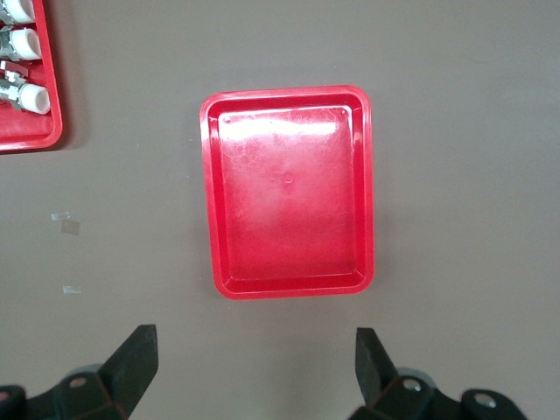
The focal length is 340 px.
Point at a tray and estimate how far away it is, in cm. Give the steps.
Pixel: (286, 152)
Opposite edges: (283, 89), (296, 295)
Apparent size = √((296 − 283)² + (295 − 89)²) = 206 px
Actual size ≈ 33.0 cm
Distance from the camera = focal length × actual size ÷ apparent size = 340 × 33.0 ÷ 206 = 54.5 cm
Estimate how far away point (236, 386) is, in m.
0.61
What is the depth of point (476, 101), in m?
0.54
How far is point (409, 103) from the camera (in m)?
0.54
